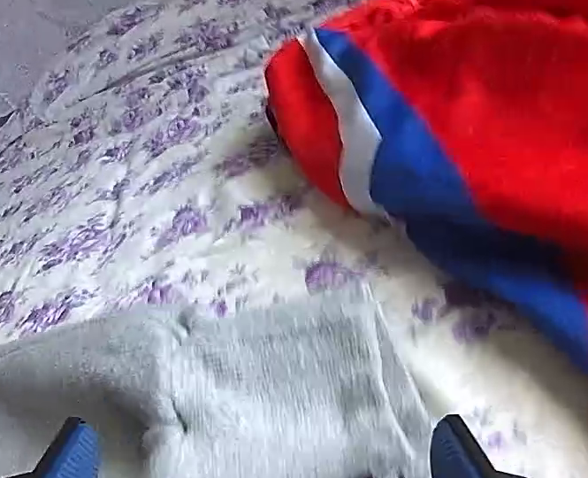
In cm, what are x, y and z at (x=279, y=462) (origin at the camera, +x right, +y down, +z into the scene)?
(-0.4, 6.2, 14.4)

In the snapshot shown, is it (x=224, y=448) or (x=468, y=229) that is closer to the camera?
(x=224, y=448)

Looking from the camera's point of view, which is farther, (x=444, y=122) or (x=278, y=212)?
(x=278, y=212)

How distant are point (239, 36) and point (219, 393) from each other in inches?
25.11

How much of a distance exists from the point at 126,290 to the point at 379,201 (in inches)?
6.31

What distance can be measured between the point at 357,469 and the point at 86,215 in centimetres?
37.6

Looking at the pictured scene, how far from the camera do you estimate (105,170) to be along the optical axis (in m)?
0.53

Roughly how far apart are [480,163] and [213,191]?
21.9 centimetres

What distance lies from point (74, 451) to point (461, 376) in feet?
0.39

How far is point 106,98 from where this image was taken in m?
0.75

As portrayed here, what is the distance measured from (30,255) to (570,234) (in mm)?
409

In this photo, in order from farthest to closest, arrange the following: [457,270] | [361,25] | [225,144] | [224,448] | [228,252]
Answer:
[225,144] > [361,25] > [228,252] > [457,270] > [224,448]

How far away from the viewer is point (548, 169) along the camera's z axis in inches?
6.80

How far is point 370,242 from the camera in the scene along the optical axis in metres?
0.25

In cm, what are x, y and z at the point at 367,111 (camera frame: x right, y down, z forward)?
(3.6, -6.2, 26.0)

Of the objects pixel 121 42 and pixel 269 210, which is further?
pixel 121 42

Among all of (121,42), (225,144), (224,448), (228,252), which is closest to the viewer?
(224,448)

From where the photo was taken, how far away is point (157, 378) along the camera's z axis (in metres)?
0.16

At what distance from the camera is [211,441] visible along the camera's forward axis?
150 millimetres

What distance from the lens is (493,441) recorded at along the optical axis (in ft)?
0.46

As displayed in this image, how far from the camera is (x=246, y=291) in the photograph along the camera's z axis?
10.08 inches

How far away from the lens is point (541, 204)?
16.4 centimetres

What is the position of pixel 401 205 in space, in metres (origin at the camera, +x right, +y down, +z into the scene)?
(0.044, -0.014, 0.220)
